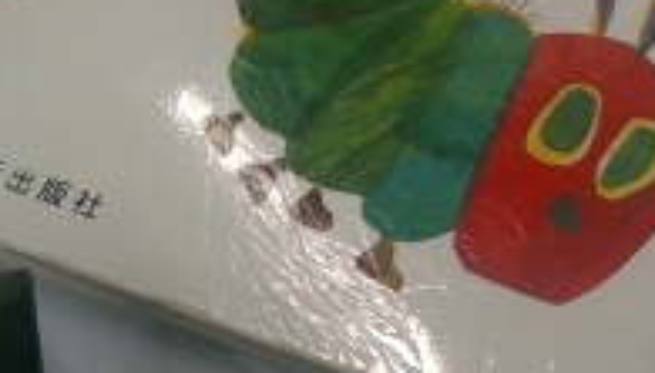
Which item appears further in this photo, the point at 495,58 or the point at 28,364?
the point at 495,58

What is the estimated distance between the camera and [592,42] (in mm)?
102

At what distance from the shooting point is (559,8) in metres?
0.10

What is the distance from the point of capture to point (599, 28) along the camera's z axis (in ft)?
0.34

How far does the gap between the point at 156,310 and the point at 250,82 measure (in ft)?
0.11

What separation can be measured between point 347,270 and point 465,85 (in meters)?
0.03

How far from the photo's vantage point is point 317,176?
0.09 meters

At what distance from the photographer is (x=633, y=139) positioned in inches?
3.73

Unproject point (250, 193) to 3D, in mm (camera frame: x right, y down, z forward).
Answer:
(-10, 1, 93)

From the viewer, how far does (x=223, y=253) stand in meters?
0.09

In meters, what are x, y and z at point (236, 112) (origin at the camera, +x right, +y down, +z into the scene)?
(-0.012, -0.010, 0.098)

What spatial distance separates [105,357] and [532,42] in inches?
2.86

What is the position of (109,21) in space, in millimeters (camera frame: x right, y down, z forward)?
(-31, -23, 105)

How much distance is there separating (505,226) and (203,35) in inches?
1.93

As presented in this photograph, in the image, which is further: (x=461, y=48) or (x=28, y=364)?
(x=461, y=48)

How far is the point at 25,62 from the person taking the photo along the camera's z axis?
103 millimetres

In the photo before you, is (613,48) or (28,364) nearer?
(28,364)

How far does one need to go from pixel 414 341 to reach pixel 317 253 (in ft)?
0.05

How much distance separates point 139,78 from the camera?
10.1 cm

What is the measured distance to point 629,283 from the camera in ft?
0.28

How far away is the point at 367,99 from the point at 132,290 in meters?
0.04
